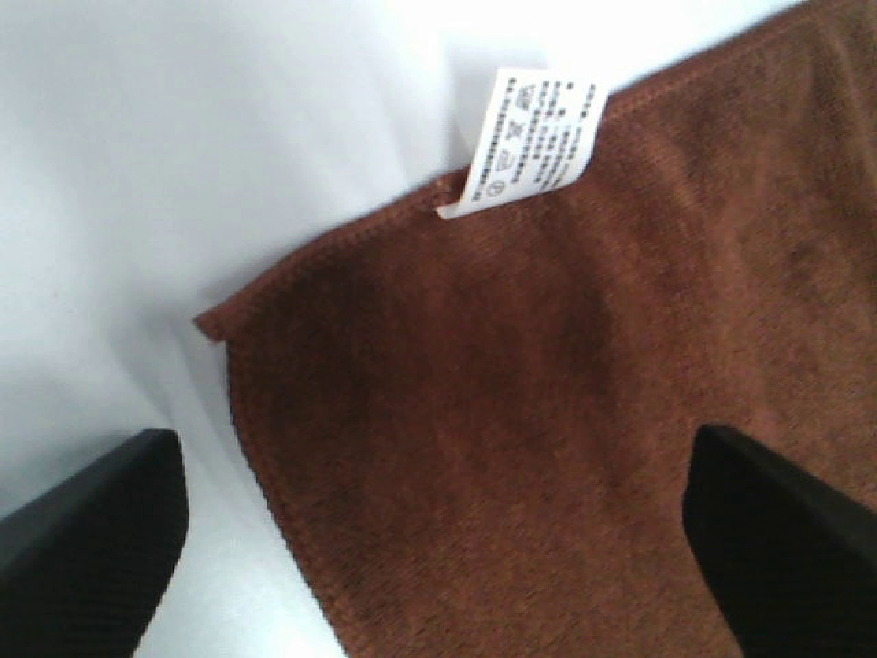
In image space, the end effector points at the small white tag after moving up.
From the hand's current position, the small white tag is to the right.
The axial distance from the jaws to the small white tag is 2.8 cm.
